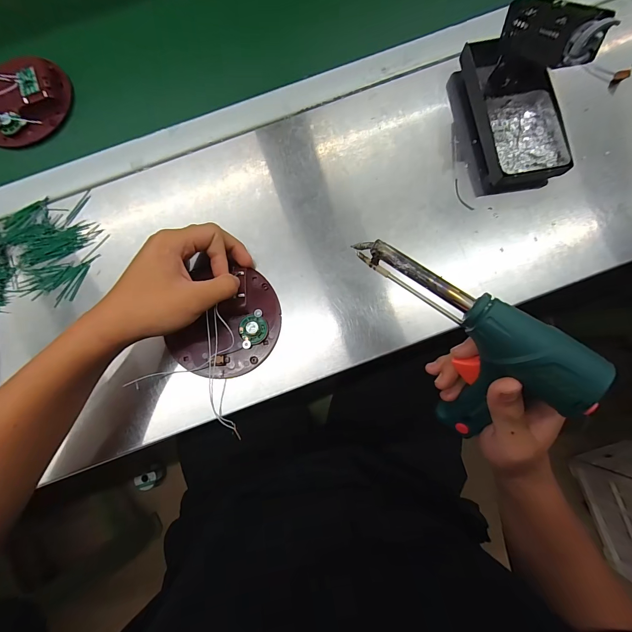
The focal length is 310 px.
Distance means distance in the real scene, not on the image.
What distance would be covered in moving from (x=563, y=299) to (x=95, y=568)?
133.6 centimetres

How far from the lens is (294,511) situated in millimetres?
345

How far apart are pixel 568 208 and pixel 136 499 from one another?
1.191 meters

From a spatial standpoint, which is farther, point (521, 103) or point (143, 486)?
point (143, 486)

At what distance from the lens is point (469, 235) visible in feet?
1.134

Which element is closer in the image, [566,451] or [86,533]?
[86,533]

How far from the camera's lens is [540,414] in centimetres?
23.2

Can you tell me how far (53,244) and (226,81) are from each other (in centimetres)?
39.4

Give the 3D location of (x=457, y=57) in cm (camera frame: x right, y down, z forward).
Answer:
(16.7, -30.5, 38.0)

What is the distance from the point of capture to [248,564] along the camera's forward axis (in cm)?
30.9

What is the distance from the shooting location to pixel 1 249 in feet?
1.129

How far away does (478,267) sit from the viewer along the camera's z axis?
1.119ft

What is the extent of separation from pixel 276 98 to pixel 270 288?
0.771ft

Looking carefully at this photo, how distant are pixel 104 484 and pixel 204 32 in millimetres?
1084

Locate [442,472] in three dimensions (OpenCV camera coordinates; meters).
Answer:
(0.169, 0.210, 0.421)

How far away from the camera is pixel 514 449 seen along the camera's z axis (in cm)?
22.2

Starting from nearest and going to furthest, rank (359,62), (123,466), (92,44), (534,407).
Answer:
(534,407) < (359,62) < (92,44) < (123,466)

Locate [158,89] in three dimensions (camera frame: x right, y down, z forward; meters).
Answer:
(-0.257, -0.367, 0.506)

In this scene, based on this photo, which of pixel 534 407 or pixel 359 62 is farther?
pixel 359 62

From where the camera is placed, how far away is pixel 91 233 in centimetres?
34.9

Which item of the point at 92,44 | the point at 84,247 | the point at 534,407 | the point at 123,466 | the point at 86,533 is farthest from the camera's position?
the point at 123,466

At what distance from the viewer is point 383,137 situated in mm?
368

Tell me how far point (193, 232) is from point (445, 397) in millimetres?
269
